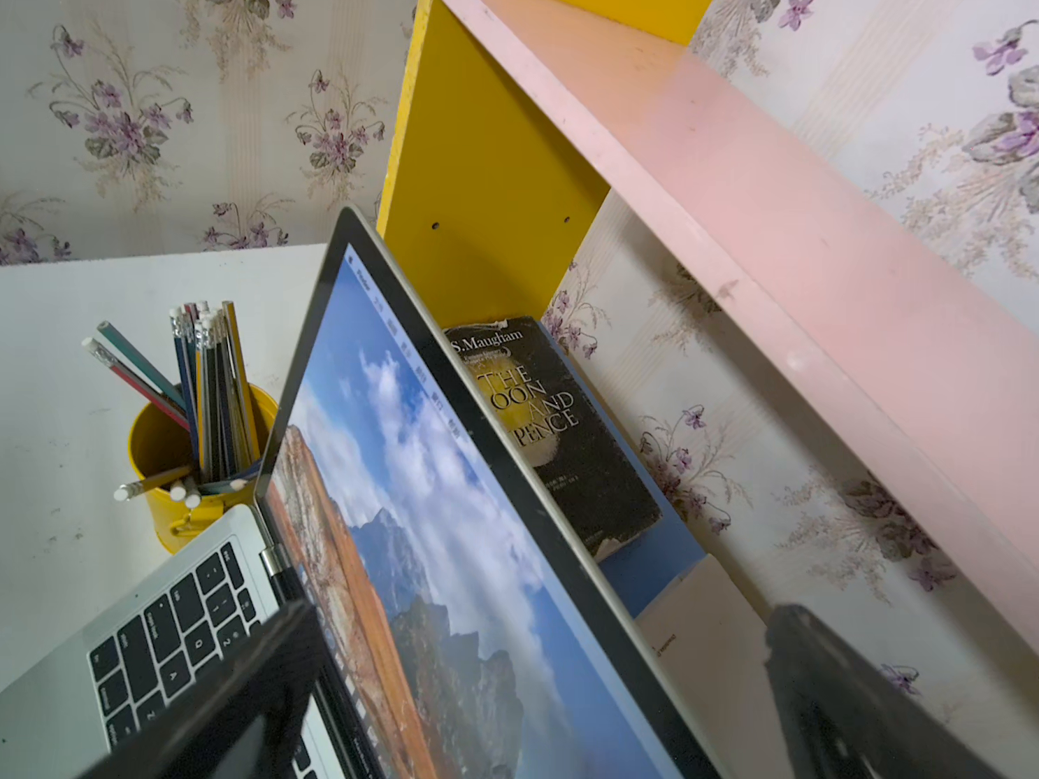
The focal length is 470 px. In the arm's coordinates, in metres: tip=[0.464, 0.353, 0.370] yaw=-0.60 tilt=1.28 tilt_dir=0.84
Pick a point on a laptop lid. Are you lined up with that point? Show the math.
Laptop lid: at (503, 679)
Going straight down, the gripper lands at: (379, 762)
Offset right in the picture ≈ 0.019 m
Offset up in the picture ≈ 0.008 m
Picture right, in the arm's axes = (cos(yaw), sin(yaw)) = (cos(-0.60), sin(-0.60)) = (0.825, -0.565)
Picture up, in the arm's axes = (-sin(yaw), cos(yaw)) = (0.565, 0.825)
Move = offset right × picture right + offset up × picture up = 0.019 × (0.825, -0.565) + 0.008 × (0.565, 0.825) = (0.020, -0.004) m
New position = tip + move = (0.464, 0.353) + (0.020, -0.004) = (0.484, 0.349) m
Distance to move = √(0.020² + (-0.004)²) = 0.02040 m
Lined up (within 0.02 m)? 0.02040 ≥ 0.02, so no
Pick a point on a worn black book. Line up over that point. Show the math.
Worn black book: at (554, 425)
Going straight down, the gripper lands at: (379, 762)
Offset right in the picture ≈ 0.100 m
Offset up in the picture ≈ 0.219 m
Picture right, in the arm's axes = (cos(yaw), sin(yaw)) = (cos(-0.60), sin(-0.60)) = (0.825, -0.565)
Picture up, in the arm's axes = (-sin(yaw), cos(yaw)) = (0.565, 0.825)
Move = offset right × picture right + offset up × picture up = 0.100 × (0.825, -0.565) + 0.219 × (0.565, 0.825) = (0.206, 0.124) m
New position = tip + move = (0.464, 0.353) + (0.206, 0.124) = (0.670, 0.477) m
Distance to move = √(0.206² + 0.124²) = 0.240 m
Lined up before the move (within 0.02 m)? 0.240 ≥ 0.02, so no
